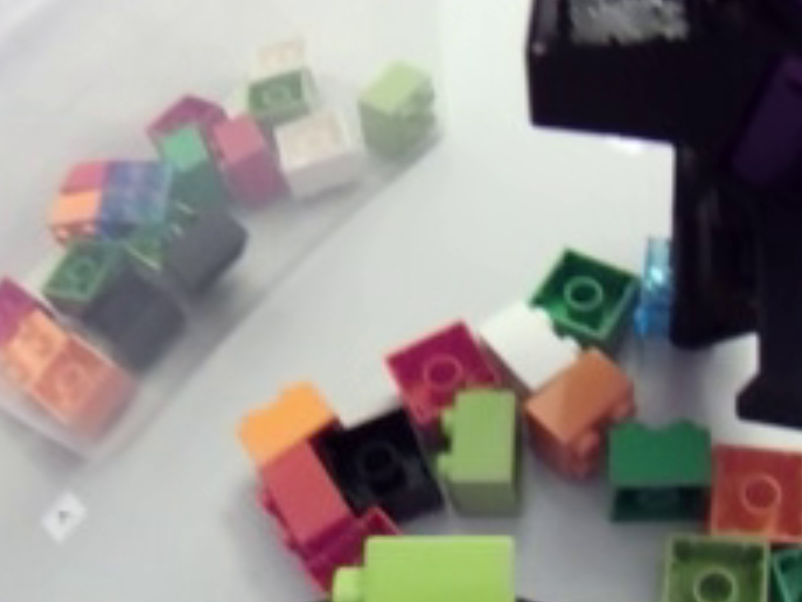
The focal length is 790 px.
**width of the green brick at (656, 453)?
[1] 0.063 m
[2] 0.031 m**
2

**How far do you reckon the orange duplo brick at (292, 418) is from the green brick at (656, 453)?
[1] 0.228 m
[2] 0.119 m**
2

